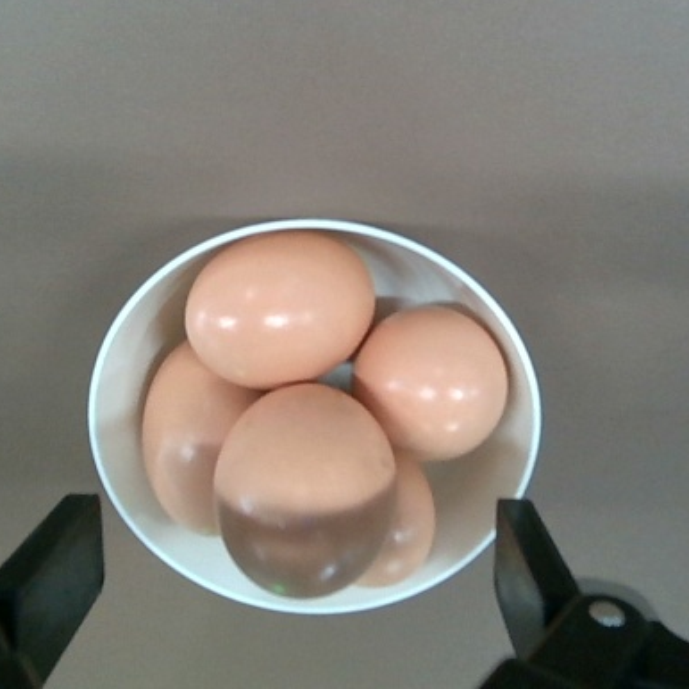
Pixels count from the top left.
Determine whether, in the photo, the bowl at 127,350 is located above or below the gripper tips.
above
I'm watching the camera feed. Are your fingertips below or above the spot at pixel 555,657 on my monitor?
above
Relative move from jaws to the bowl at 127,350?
left 0.049 m, then up 0.034 m, then forward 0.026 m
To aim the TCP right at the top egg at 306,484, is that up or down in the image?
up
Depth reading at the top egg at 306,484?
0.155 m
